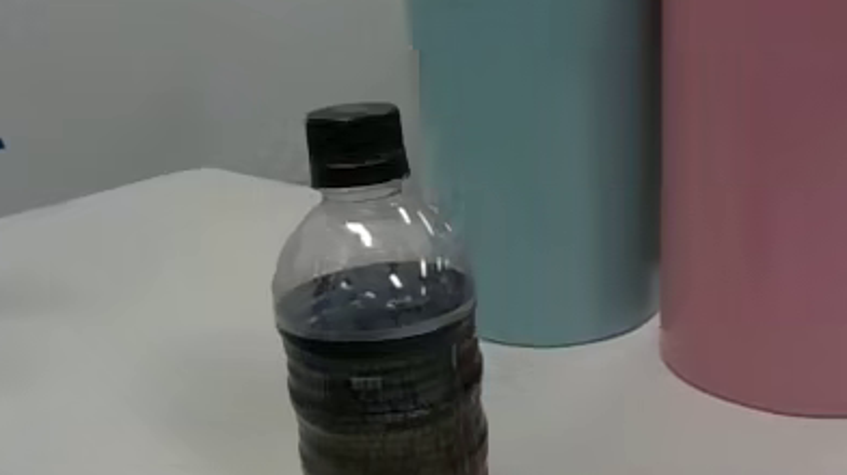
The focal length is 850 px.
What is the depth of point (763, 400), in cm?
42.6
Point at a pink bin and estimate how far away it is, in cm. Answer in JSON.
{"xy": [807, 212], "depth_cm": 38.0}
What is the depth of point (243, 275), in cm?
67.4
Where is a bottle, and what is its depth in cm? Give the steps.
Pixel: (374, 314)
Endpoints: (289, 383), (479, 351)
Size in the image = √((479 − 289)² + (383 − 351)²) = 193 px
Actual size ≈ 6.4 cm
Depth = focal length × actual size ÷ size in the image = 850 × 6.4 ÷ 193 = 28.2 cm
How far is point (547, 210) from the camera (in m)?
0.48
